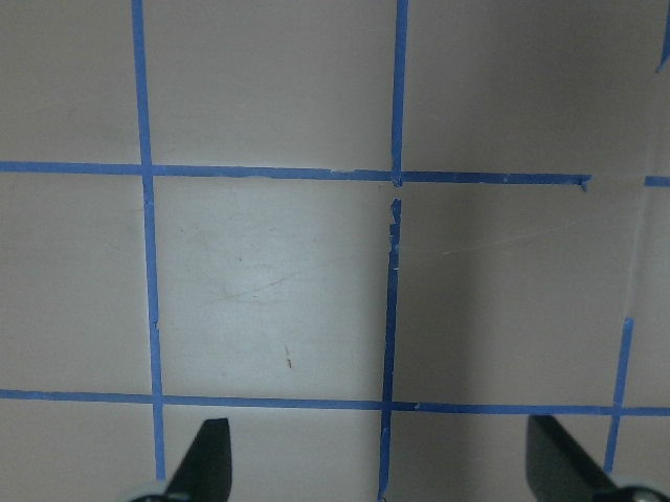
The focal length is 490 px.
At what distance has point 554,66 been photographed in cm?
44.5

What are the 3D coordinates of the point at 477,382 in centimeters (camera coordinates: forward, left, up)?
(50.4, -14.5, -13.4)

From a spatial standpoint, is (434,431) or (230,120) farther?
(434,431)

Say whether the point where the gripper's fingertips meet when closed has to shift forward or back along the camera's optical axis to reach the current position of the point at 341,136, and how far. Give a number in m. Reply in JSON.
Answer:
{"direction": "forward", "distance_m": 0.299}

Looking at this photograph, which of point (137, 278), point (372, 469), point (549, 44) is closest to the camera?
point (549, 44)

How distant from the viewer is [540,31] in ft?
1.443

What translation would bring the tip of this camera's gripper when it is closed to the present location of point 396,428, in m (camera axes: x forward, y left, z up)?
(0.355, -0.050, -0.129)

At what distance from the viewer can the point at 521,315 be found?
49.0 centimetres

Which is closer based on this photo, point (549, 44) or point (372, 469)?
point (549, 44)

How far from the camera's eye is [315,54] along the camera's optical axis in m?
0.446

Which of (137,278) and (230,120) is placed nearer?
(230,120)

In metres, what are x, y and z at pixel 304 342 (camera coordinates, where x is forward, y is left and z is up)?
(0.498, 0.035, -0.092)

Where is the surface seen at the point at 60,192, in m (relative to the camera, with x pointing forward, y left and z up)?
(0.472, 0.270, 0.058)

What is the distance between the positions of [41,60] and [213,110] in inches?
6.49

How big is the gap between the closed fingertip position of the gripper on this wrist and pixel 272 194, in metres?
0.339

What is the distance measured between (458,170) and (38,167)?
40.4cm

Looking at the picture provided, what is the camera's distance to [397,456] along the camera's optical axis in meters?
0.521

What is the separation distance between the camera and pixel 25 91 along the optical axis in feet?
1.491

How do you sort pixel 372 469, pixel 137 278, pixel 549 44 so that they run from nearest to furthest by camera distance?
pixel 549 44 → pixel 137 278 → pixel 372 469

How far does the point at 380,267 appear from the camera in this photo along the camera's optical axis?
18.99 inches

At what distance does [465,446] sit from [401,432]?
70 millimetres

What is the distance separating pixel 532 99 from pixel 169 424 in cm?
49.0

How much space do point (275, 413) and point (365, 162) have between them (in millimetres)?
277

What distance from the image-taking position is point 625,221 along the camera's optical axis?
47.1 cm

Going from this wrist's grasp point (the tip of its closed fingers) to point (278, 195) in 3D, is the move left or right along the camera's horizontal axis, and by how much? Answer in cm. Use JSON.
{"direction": "left", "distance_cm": 6.9}

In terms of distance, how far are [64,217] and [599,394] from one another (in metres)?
0.572

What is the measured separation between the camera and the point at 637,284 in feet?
1.583
